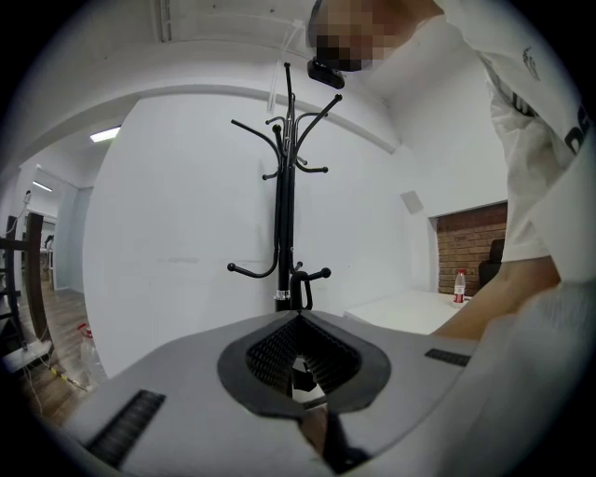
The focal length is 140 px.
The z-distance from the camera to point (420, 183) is 1121 mm.
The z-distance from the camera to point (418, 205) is 1098 mm.
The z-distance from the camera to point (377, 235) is 960 mm.
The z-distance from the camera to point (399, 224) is 1106 mm.
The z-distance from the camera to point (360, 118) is 1059 mm.
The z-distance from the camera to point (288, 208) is 390 mm.
